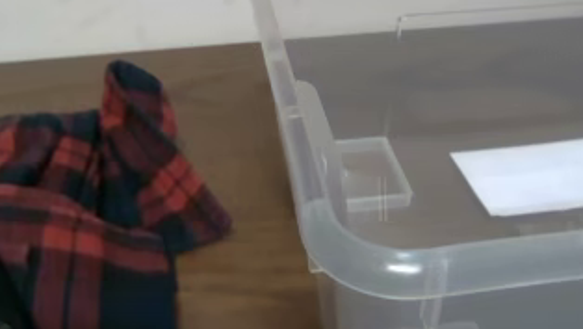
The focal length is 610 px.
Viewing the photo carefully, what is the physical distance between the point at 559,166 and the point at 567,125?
2.20 inches

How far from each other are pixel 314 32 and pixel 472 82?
12.3 centimetres

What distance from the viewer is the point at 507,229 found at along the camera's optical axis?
360 mm

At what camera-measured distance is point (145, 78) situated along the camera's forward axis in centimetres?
40.0

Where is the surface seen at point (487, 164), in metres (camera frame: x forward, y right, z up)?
(0.416, 0.135, 0.000)

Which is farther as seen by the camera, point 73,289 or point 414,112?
point 414,112

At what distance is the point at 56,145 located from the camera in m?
0.35

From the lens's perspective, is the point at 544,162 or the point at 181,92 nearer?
the point at 544,162

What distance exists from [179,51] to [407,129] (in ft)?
0.90

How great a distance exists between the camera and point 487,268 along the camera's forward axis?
171 millimetres

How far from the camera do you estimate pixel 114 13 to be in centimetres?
59.1

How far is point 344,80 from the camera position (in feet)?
1.36

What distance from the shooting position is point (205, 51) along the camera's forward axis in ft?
1.99

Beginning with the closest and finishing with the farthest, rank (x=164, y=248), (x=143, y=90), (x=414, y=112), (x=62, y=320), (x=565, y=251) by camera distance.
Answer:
(x=565, y=251) → (x=62, y=320) → (x=164, y=248) → (x=143, y=90) → (x=414, y=112)

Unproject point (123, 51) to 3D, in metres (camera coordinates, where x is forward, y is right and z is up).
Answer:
(0.612, -0.172, 0.116)

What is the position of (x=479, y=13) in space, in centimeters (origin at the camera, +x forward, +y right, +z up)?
(40.2, 12.7, 10.1)

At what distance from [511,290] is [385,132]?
0.26 meters

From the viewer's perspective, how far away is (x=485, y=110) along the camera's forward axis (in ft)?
1.45

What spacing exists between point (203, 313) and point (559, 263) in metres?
0.20

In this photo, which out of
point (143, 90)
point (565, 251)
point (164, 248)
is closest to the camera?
point (565, 251)

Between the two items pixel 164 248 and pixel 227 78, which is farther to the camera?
pixel 227 78

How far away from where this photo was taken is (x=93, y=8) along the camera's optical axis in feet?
1.92

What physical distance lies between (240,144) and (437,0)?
0.18 meters
